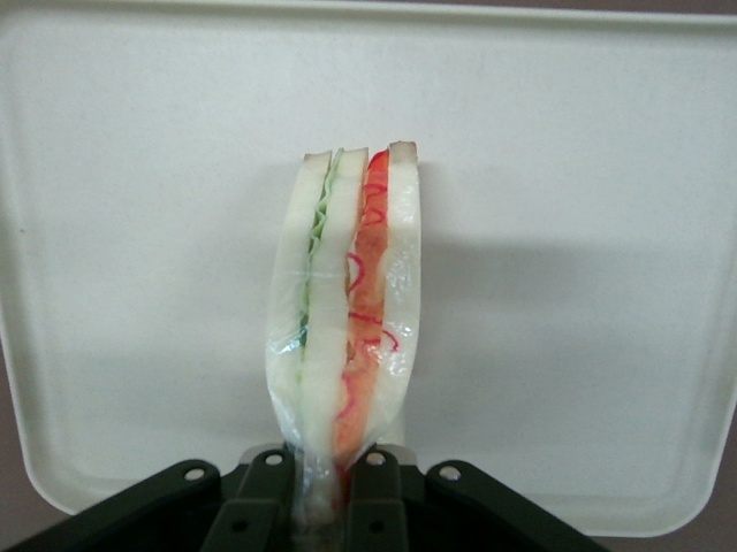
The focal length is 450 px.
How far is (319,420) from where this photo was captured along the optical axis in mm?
119

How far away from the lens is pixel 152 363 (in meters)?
0.24

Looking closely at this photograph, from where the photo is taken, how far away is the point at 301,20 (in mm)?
197

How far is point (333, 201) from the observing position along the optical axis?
6.11 inches

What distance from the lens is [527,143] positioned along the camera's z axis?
21.0cm

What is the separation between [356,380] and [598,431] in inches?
7.45

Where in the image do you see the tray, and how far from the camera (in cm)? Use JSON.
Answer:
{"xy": [576, 229], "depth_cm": 22.0}

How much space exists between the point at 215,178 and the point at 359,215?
0.10 meters

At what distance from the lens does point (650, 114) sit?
206mm

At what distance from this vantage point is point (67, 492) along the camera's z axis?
0.26 meters

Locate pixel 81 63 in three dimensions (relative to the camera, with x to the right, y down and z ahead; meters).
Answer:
(-0.132, -0.100, 0.202)

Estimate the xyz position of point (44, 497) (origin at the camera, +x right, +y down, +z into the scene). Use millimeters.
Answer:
(-185, 122, 252)

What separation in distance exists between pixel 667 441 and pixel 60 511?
35.4 centimetres

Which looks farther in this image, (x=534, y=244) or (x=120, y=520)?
(x=534, y=244)

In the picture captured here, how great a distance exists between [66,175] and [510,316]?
23.2cm

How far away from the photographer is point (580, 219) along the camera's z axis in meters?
0.22

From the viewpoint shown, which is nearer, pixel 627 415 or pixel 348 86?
pixel 348 86

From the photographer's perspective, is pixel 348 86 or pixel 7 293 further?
pixel 7 293
